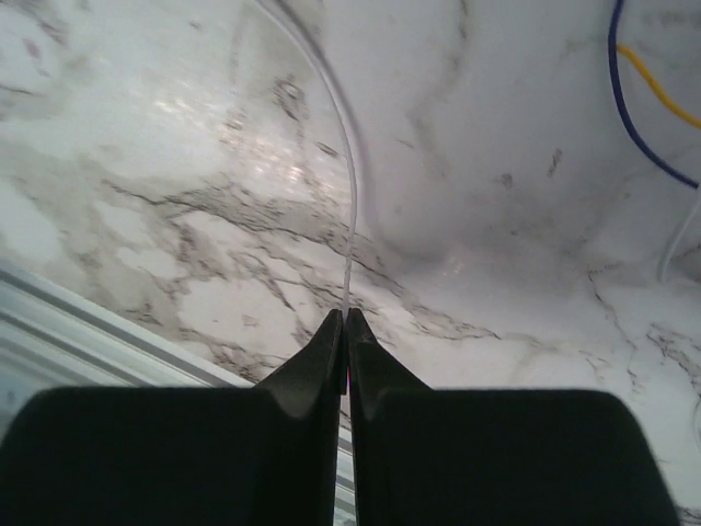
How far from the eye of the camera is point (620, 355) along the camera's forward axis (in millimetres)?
161

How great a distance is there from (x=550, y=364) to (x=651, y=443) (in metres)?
0.06

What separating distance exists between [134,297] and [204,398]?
0.18 metres

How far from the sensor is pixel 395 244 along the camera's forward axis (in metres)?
0.15

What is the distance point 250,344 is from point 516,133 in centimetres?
13.7

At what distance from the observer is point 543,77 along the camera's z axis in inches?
4.71

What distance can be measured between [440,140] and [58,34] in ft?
0.42

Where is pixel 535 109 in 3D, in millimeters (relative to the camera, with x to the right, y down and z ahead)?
(53, -45, 124)

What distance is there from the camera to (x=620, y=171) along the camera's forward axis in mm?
128

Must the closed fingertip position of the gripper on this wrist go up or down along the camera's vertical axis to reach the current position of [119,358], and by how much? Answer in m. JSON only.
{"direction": "down", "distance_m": 0.029}

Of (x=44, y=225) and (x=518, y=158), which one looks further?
(x=44, y=225)

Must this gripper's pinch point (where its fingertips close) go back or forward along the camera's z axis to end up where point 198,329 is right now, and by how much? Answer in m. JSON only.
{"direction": "forward", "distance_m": 0.044}

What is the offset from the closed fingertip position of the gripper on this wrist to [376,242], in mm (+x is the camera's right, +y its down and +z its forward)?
(14, -26, 6)

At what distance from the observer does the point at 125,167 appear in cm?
15.8

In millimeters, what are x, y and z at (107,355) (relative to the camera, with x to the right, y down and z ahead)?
(-123, 45, 215)

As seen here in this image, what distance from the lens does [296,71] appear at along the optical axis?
0.429 feet

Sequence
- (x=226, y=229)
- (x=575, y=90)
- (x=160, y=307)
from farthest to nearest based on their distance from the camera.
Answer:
1. (x=160, y=307)
2. (x=226, y=229)
3. (x=575, y=90)

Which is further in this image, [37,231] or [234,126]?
[37,231]

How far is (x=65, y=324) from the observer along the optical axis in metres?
0.21

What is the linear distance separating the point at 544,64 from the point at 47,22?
0.15m

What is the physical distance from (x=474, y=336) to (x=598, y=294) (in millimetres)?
46

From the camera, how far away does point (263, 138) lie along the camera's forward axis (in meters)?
0.14

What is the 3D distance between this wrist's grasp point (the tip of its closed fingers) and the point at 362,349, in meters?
0.05

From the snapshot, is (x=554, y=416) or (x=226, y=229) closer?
(x=554, y=416)

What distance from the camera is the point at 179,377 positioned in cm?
21.3

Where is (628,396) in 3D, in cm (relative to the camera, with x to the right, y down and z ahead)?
(11.0, 5.2, 16.9)

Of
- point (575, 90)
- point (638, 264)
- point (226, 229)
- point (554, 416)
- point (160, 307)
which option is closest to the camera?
point (554, 416)
